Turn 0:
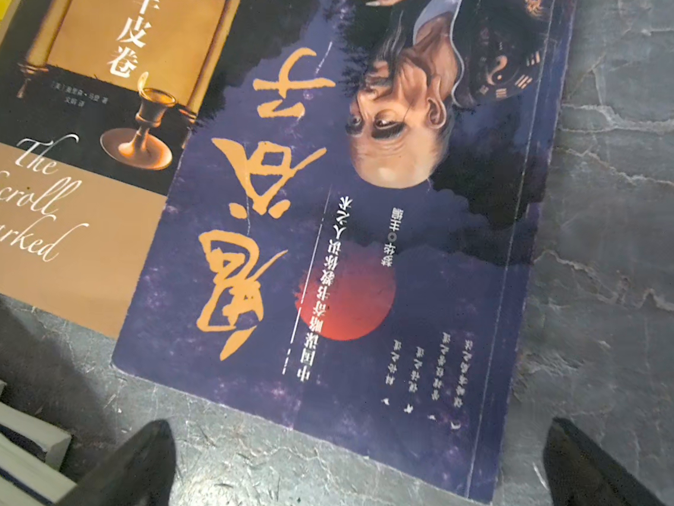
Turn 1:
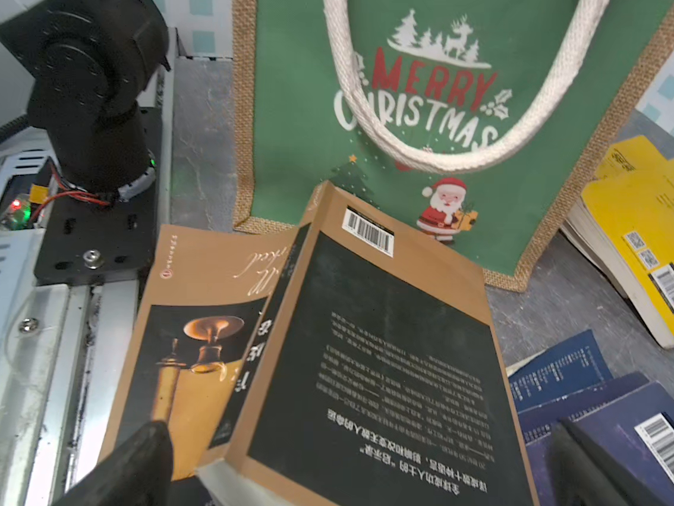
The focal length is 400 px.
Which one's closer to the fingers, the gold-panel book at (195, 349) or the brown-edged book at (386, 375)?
the brown-edged book

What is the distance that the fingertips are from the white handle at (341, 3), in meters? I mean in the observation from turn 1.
around 0.195 m

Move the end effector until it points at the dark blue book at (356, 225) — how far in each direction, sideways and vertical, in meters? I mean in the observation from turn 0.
left 0.003 m, then up 0.016 m

